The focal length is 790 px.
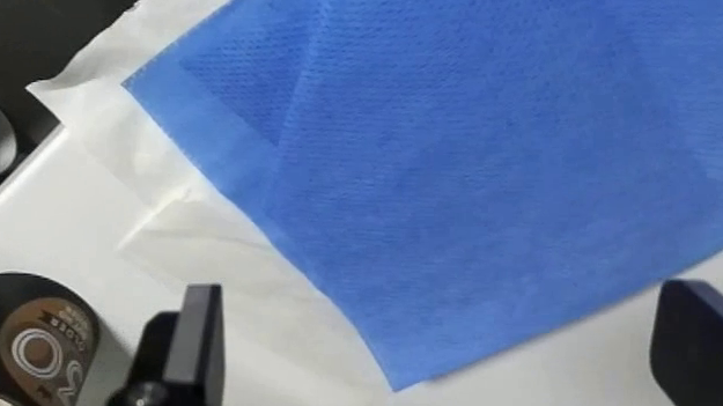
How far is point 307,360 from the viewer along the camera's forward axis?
491mm

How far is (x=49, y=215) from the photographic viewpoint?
1.418 ft

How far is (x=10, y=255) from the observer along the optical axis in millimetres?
452

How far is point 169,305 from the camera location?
18.47 inches

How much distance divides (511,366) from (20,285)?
29.7 centimetres

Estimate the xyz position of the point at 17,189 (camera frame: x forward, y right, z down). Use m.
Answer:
(0.420, -0.190, -0.008)

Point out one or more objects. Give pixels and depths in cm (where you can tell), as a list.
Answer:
- cloth [535, 61]
- white sheet [209, 226]: 41.6 cm

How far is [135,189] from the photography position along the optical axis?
41.2cm

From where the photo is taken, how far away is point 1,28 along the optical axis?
579 mm

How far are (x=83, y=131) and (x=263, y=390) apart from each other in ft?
0.708

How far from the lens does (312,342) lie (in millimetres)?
480

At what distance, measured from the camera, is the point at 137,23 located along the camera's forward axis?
0.347 metres

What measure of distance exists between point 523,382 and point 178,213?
23.3cm

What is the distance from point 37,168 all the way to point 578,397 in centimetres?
34.5

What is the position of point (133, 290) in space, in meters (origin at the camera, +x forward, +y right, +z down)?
(0.465, -0.138, 0.053)
